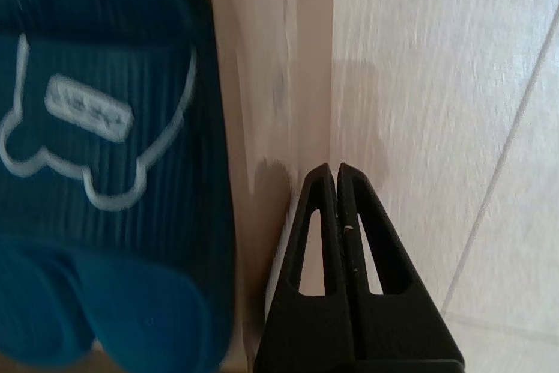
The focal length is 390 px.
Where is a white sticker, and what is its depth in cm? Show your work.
Pixel: (78, 104)
Endpoints: (46, 90), (130, 127)
Apparent size = sqrt((130 - 46)^2 + (127 - 90)^2) = 92 px
Physical size: about 3.6 cm
Depth = focal length * physical size / apparent size = 390 * 3.6 / 92 = 15.3 cm
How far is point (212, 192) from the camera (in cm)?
18.0
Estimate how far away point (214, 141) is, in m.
0.172
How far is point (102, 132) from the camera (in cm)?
15.8
